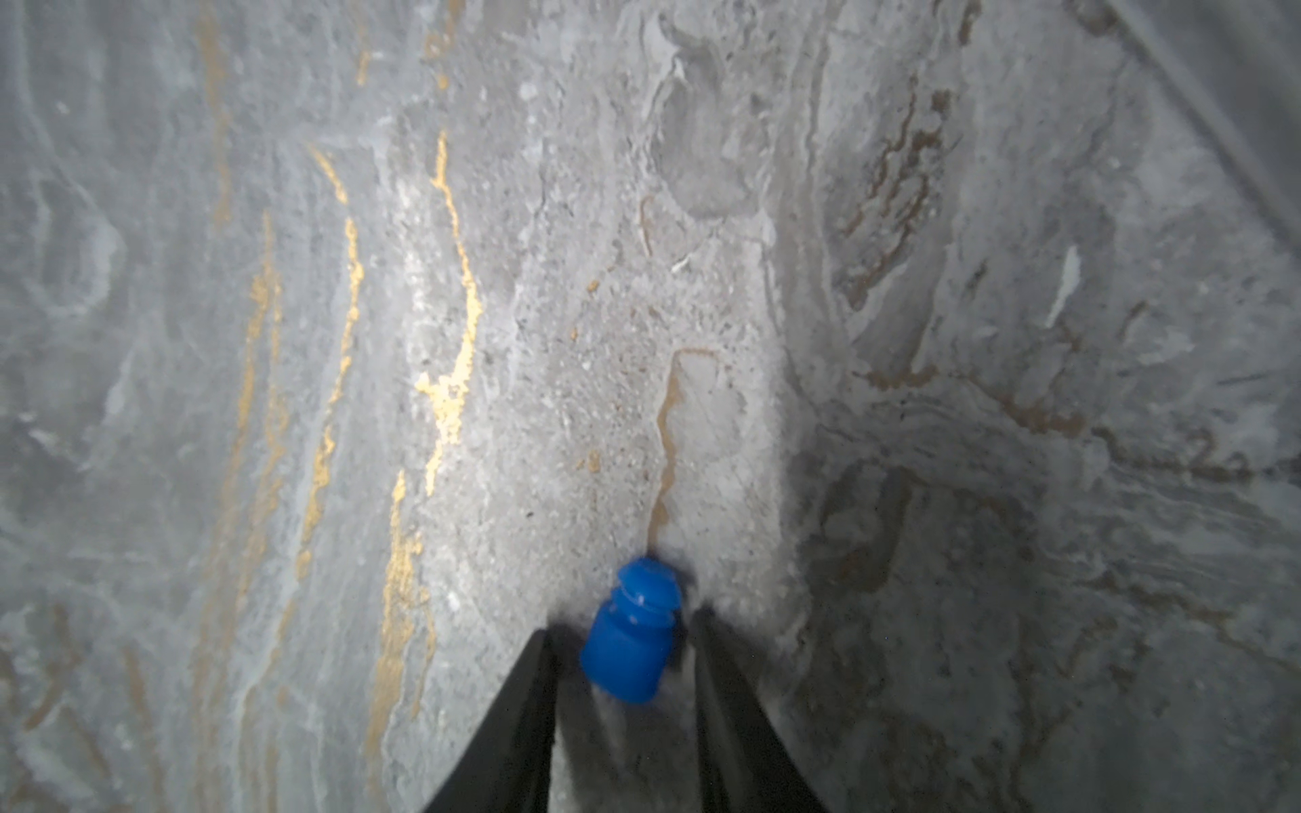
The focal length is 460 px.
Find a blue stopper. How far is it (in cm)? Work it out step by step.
Position in the image: (630, 639)
Edge pixels: (597, 614), (673, 644)
Apparent size = √((673 - 597)² + (644 - 614)²) = 82 px
True size ≈ 1.5 cm
Distance from the camera = focal length × true size / apparent size = 460 × 1.5 / 82 = 8.4 cm
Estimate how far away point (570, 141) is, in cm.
8.6
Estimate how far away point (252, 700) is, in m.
0.10
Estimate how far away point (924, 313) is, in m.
0.09
